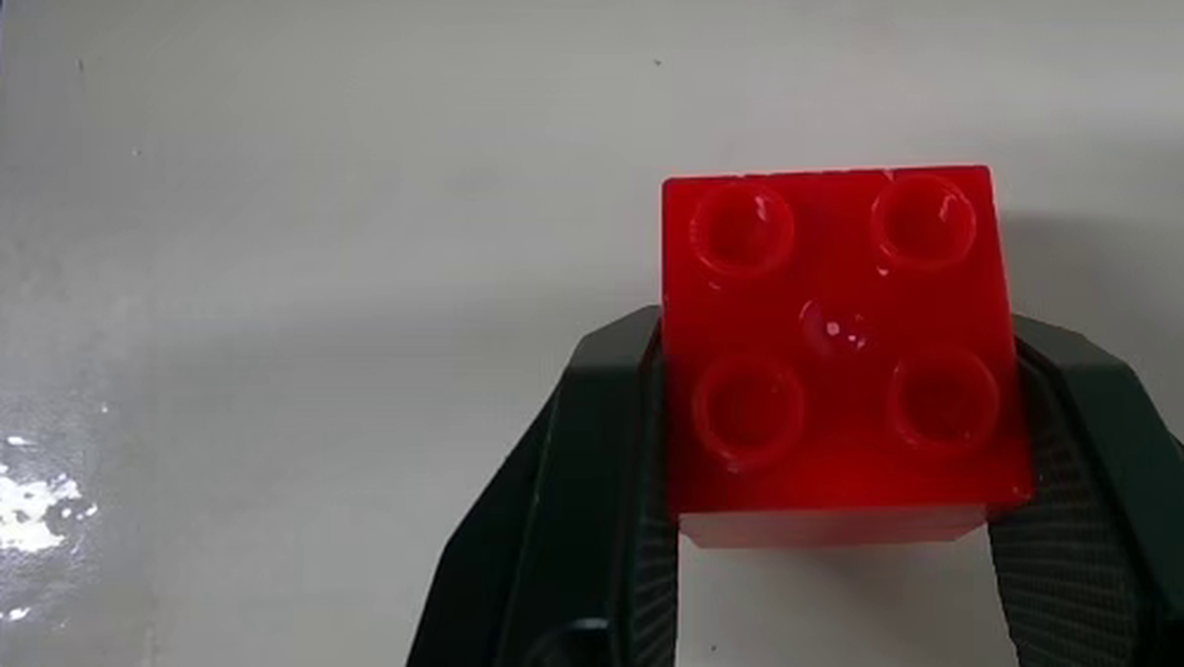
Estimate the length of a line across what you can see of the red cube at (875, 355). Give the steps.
Real size ≈ 3.0 cm
Endpoints: (666, 365), (1015, 350)
Size in the image = √((1015 − 666)² + (365 − 350)²) = 349 px
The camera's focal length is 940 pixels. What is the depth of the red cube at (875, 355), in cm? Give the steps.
Distance = focal length × real size / size in the image = 940 × 3.0 / 349 = 8.1 cm
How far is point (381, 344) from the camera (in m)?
0.12
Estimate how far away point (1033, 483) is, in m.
0.08
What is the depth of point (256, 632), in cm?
10.9
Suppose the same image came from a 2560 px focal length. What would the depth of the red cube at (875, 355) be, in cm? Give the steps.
Distance = focal length × real size / size in the image = 2560 × 3.0 / 349 = 22.0 cm
